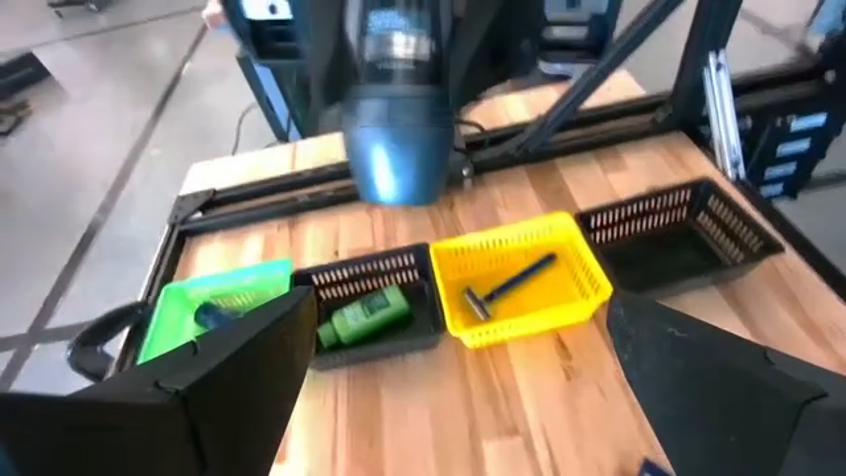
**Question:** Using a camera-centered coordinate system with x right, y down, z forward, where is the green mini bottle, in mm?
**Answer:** -66, 80, 448

